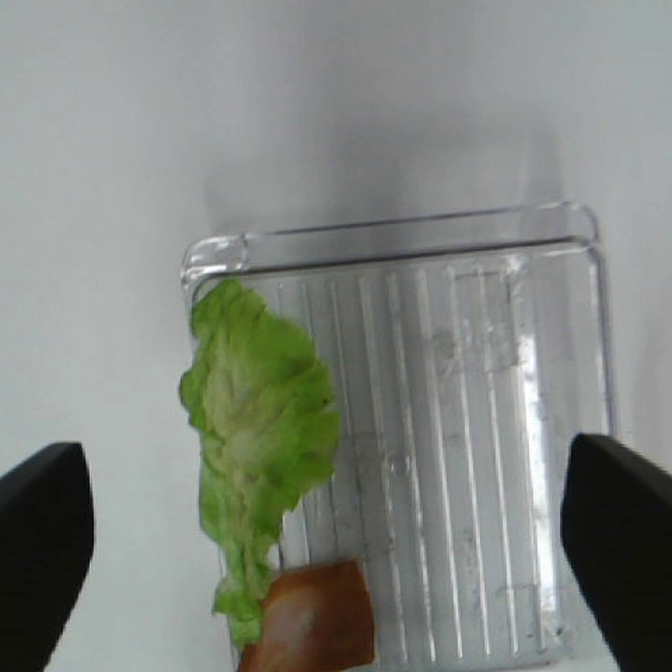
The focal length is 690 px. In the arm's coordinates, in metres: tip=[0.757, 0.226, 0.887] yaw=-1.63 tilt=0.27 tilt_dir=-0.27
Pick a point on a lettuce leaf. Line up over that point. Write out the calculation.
Lettuce leaf: pixel (255, 391)
Spot straight below the gripper: (296, 352)
Gap right in the picture ≈ -0.014 m
Gap up in the picture ≈ -0.012 m
Picture right, in the arm's axes = (cos(yaw), sin(yaw)) = (cos(-1.63), sin(-1.63)) = (-0.059, -0.998)
Picture up, in the arm's axes = (-sin(yaw), cos(yaw)) = (0.998, -0.059)
Move = gap right × picture right + gap up × picture up = -0.014 × (-0.059, -0.998) + (-0.012) × (0.998, -0.059) = (-0.011, 0.015) m
New position = tip + move = (0.757, 0.226) + (-0.011, 0.015) = (0.746, 0.241) m
Length of the move = √((-0.011)² + 0.015²) = 0.019 m
Already lined up (within 0.02 m)? 0.019 < 0.02, so yes
